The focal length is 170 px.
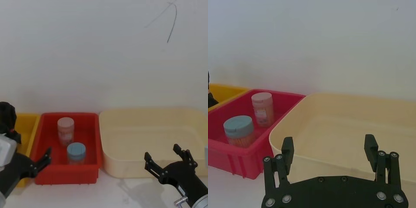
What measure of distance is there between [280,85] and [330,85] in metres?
0.156

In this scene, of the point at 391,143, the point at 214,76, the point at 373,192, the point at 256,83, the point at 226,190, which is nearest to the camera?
the point at 373,192

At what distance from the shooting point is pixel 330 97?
46.2cm

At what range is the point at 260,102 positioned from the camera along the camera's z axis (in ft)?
1.384

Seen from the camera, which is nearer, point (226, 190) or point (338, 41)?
point (226, 190)

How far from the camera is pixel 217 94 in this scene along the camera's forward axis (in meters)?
0.570

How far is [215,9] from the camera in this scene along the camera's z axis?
0.477m

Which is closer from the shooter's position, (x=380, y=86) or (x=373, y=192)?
(x=373, y=192)

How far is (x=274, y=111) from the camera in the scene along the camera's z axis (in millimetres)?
516

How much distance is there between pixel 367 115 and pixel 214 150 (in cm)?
35.2

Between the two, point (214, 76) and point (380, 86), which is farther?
point (214, 76)

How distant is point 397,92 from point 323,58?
0.204 m

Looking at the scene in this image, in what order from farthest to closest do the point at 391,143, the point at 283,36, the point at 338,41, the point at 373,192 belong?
1. the point at 283,36
2. the point at 338,41
3. the point at 391,143
4. the point at 373,192

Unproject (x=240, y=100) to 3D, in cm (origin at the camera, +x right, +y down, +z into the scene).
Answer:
(-19.4, -1.0, 47.2)

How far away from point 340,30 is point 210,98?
0.379 metres

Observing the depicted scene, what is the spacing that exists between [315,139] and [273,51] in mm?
267

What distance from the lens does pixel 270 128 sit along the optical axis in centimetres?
32.7

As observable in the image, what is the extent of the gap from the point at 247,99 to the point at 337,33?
303 millimetres

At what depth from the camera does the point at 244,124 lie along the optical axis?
31.9 cm

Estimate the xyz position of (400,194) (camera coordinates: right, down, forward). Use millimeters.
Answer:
(54, 55, 99)

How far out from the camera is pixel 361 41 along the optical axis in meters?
0.390

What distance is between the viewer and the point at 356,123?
18.02 inches

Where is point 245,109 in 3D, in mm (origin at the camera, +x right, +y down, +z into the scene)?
(-187, 17, 494)
